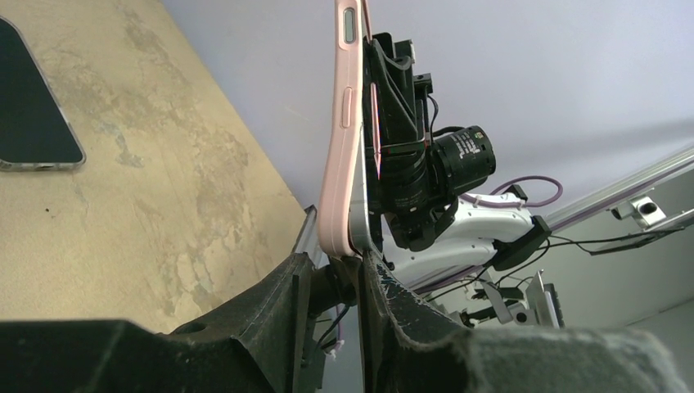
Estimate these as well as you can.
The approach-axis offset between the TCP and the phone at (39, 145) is 14.3cm.
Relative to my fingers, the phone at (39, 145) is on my left.
